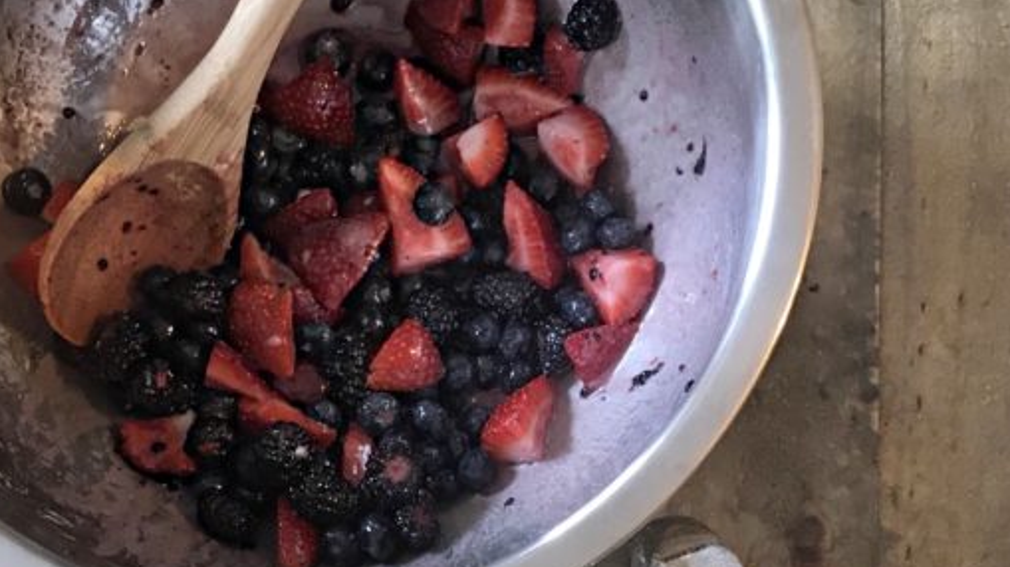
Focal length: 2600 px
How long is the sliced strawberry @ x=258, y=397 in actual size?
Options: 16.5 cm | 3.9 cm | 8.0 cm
3.9 cm
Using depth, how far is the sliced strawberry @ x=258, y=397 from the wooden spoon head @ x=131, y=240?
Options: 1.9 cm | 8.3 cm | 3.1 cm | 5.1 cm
5.1 cm
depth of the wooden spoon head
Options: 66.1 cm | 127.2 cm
66.1 cm
